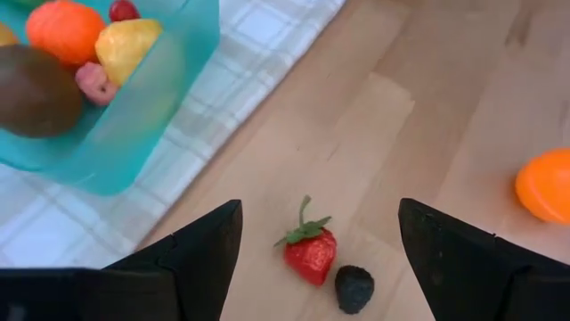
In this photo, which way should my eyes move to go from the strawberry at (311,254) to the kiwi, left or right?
Left.
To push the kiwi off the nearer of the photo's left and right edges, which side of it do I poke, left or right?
Right.
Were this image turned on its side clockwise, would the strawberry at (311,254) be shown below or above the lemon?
Below.
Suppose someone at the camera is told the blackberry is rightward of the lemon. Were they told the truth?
Yes.
